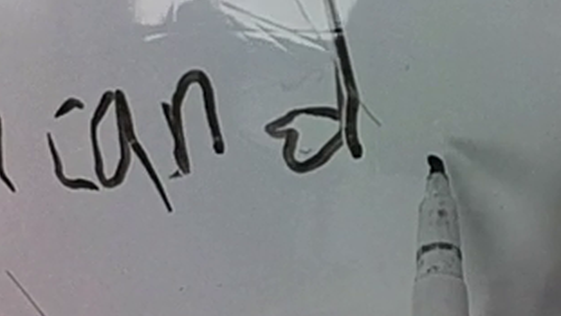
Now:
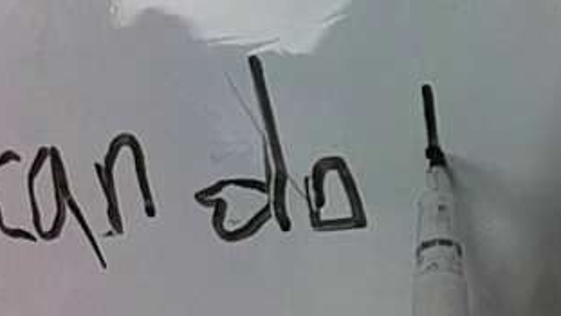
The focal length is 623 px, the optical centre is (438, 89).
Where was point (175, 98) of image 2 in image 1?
[246, 31]
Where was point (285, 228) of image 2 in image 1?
[357, 155]
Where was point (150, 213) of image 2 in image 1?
[219, 150]
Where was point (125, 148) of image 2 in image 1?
[194, 85]
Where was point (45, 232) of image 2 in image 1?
[108, 179]
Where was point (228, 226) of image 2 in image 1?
[299, 157]
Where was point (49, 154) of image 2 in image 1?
[114, 98]
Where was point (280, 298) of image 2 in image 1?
[350, 227]
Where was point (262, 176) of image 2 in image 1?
[334, 102]
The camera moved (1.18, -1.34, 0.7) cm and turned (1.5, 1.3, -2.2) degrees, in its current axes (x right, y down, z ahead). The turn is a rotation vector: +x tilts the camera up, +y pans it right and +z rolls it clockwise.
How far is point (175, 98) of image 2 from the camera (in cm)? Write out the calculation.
Match in image 1: (246, 31)
Lens distortion: too large to triangulate
Depth ≈ 13.0 cm
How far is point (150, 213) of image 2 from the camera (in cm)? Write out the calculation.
Match in image 1: (219, 150)
Lens distortion: too large to triangulate
Depth ≈ 13.8 cm
